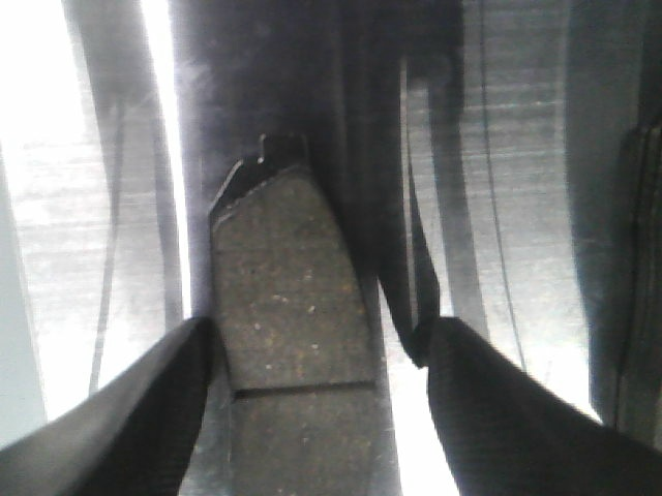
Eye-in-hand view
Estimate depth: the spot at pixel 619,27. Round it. 12 cm
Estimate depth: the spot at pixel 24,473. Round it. 6 cm
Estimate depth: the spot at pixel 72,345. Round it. 13 cm
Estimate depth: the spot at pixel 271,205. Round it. 11 cm
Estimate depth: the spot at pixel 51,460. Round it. 6 cm
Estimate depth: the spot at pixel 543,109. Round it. 12 cm
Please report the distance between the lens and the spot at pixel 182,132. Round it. 12 cm
